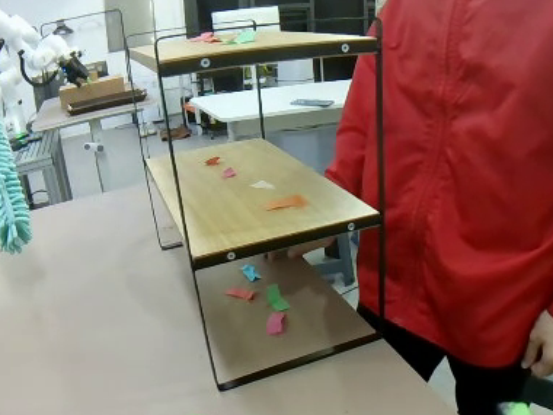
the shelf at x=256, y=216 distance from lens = 56.3 cm
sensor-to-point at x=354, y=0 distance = 739.2 cm
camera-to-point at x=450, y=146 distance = 56.1 cm
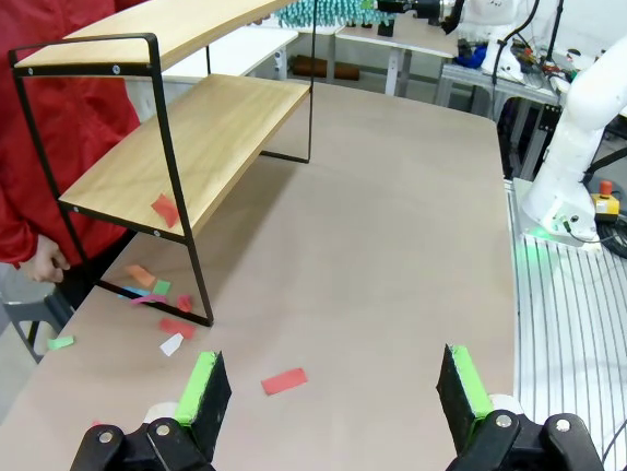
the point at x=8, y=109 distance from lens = 45.9 cm
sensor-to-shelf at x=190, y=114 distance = 56.9 cm
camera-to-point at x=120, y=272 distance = 55.1 cm
